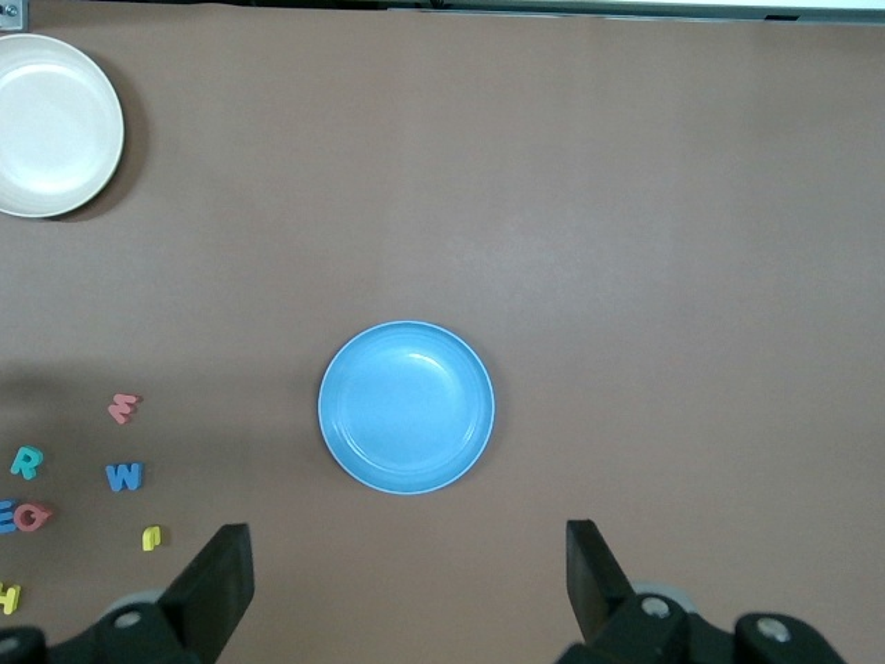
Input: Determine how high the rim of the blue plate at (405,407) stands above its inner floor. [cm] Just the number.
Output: 1.5
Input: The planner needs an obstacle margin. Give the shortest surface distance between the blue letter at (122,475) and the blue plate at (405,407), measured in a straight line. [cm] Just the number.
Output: 21.9
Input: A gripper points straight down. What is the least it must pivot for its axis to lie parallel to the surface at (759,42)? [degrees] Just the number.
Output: 90
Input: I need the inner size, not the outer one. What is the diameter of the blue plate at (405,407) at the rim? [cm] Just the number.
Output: 18.5
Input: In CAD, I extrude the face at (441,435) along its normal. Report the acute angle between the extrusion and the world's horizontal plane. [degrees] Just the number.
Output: 88
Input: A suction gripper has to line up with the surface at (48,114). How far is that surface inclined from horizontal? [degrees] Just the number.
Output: 1
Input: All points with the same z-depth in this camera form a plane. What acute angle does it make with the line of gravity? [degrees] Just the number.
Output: 88
